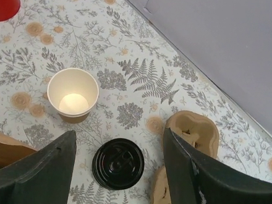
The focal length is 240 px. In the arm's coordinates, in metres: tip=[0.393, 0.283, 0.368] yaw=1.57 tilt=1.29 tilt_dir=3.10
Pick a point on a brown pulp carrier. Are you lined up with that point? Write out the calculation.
Brown pulp carrier: at (206, 134)
Where the gripper would land if it went straight down: (93, 186)
Offset right in the picture ≈ 0.221 m
Offset up in the picture ≈ 0.100 m
Picture right, in the arm's axes = (cos(yaw), sin(yaw)) = (cos(1.57), sin(1.57)) = (0.001, 1.000)
Picture up, in the arm's axes = (-sin(yaw), cos(yaw)) = (-1.000, 0.001)
Move = offset right × picture right + offset up × picture up = 0.221 × (0.001, 1.000) + 0.100 × (-1.000, 0.001) = (-0.100, 0.221) m
Target = tip + move = (0.393, 0.283) + (-0.100, 0.221) = (0.293, 0.504) m
Distance to move = √((-0.100)² + 0.221²) = 0.243 m
Lined up (within 0.02 m)? 0.243 ≥ 0.02, so no
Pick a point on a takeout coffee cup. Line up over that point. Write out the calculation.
Takeout coffee cup: at (73, 94)
Where the gripper would land if it went straight down: (93, 186)
Offset right in the picture ≈ -0.053 m
Offset up in the picture ≈ 0.179 m
Picture right, in the arm's axes = (cos(yaw), sin(yaw)) = (cos(1.57), sin(1.57)) = (0.001, 1.000)
Picture up, in the arm's axes = (-sin(yaw), cos(yaw)) = (-1.000, 0.001)
Move = offset right × picture right + offset up × picture up = -0.053 × (0.001, 1.000) + 0.179 × (-1.000, 0.001) = (-0.179, -0.053) m
Target = tip + move = (0.393, 0.283) + (-0.179, -0.053) = (0.214, 0.230) m
Distance to move = √((-0.179)² + (-0.053)²) = 0.187 m
Lined up to begin with (within 0.02 m)? 0.187 ≥ 0.02, so no
